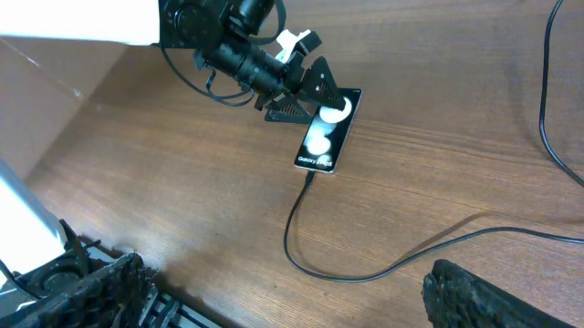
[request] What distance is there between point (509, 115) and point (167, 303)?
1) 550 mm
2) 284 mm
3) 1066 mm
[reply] 1
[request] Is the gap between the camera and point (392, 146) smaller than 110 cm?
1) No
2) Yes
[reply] 2
